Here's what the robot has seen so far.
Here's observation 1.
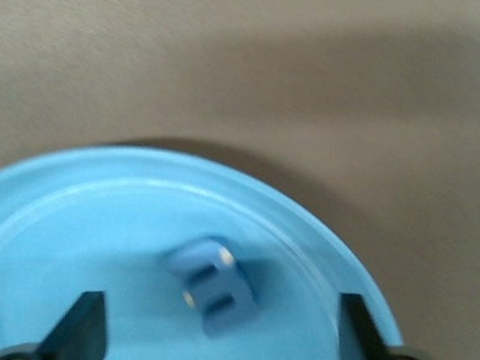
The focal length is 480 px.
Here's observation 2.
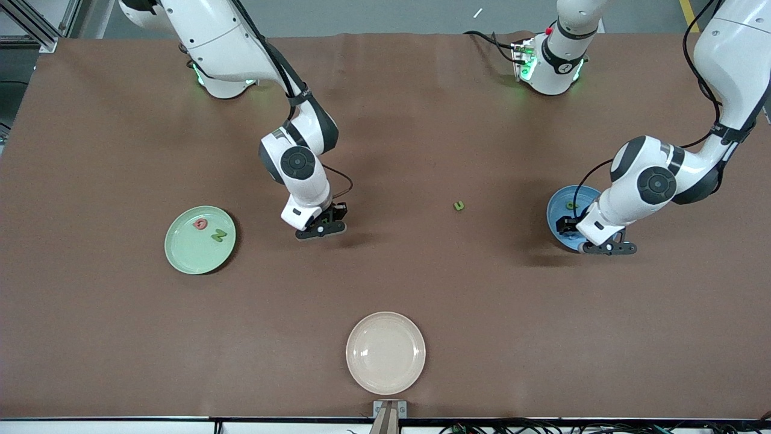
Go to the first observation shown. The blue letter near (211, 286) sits 0.017m from the gripper's fingertips.
